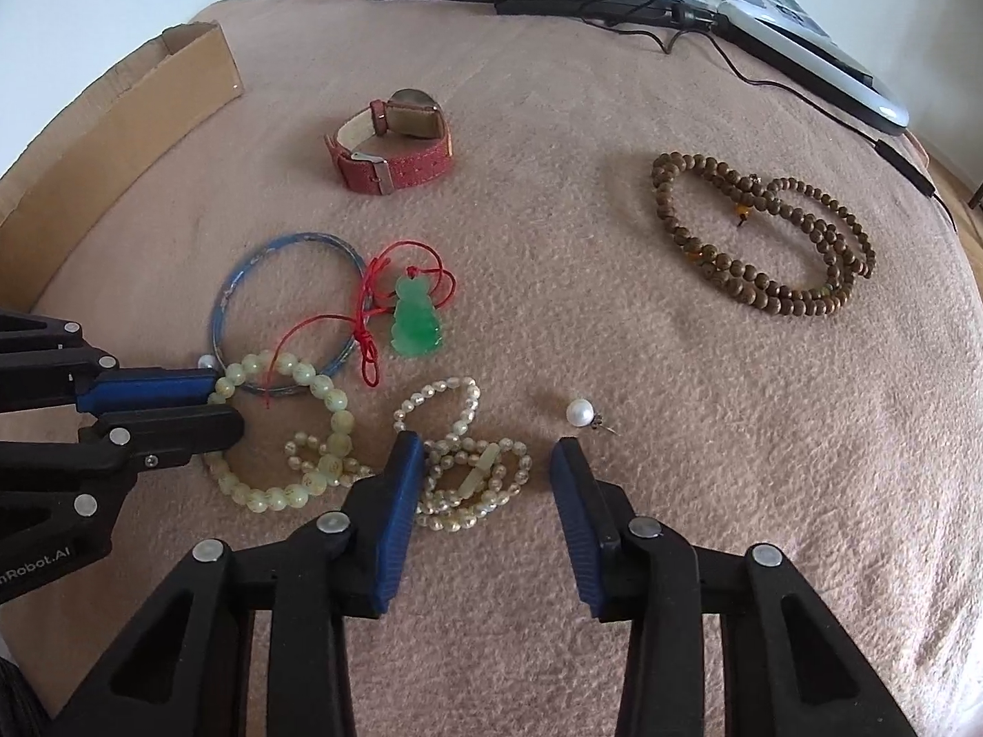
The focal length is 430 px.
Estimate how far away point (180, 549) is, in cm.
10.6
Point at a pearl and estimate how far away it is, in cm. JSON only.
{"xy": [580, 410], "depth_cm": 12.5}
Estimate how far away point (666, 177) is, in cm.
16.5
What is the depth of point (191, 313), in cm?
15.1
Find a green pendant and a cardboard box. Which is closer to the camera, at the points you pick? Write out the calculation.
Green pendant: at (416, 332), depth ≈ 14.0 cm
Cardboard box: at (167, 87), depth ≈ 18.9 cm
Depths: 14.0 < 18.9
Closer to the camera: green pendant
